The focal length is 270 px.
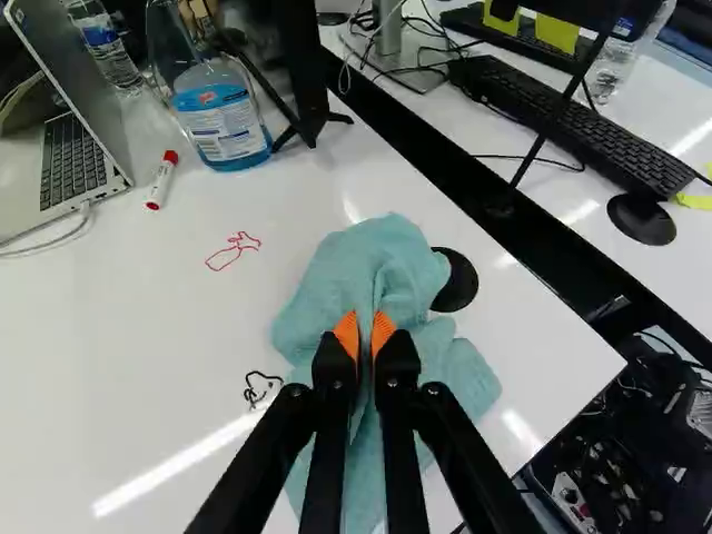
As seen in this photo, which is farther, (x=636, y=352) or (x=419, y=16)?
(x=636, y=352)

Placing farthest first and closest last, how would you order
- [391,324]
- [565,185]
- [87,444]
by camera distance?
1. [565,185]
2. [87,444]
3. [391,324]

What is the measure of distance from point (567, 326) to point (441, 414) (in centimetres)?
26.3

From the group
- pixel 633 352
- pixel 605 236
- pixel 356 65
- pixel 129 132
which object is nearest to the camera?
pixel 605 236

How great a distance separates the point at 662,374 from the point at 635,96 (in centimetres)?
76.7

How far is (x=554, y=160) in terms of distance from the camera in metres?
0.415

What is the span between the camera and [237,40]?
362mm

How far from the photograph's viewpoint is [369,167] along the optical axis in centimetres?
42.5

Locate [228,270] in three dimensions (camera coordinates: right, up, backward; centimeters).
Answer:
(-17.5, 0.8, -33.6)

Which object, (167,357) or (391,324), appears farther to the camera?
(167,357)

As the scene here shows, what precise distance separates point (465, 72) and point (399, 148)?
0.661ft

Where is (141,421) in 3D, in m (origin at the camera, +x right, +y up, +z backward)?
(-0.218, -0.139, -0.253)

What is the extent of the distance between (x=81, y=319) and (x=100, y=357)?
0.062 meters

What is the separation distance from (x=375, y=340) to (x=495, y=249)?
10.22 inches

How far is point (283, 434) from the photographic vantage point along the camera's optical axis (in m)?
0.106

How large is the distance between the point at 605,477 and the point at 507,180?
0.862 meters

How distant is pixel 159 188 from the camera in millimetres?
392

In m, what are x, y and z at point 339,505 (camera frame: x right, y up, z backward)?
(-0.008, -0.071, -0.082)

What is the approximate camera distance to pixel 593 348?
0.920 ft

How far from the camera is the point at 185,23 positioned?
0.935ft

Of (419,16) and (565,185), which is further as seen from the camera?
(419,16)

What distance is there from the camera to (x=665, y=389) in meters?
0.678

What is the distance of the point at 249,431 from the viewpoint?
249 mm
